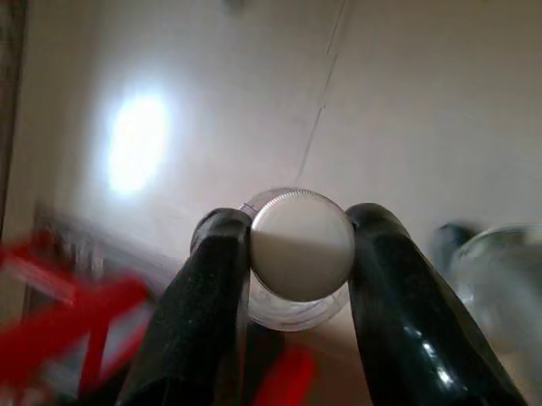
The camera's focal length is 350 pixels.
I'd like the distance from the camera to pixel [350, 166]. I need it in mm.
From the lens, pixel [350, 166] is about 636 mm away.
Ranking the bottle at pixel [301, 244] and pixel [344, 71] by distance from the camera, which comes out farther?
In this photo, of the bottle at pixel [301, 244] and pixel [344, 71], the more distant one is pixel [344, 71].
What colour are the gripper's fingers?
Black
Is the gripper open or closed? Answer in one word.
Closed
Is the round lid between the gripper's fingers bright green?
No, the lid is a pale whitish or silvery colour.
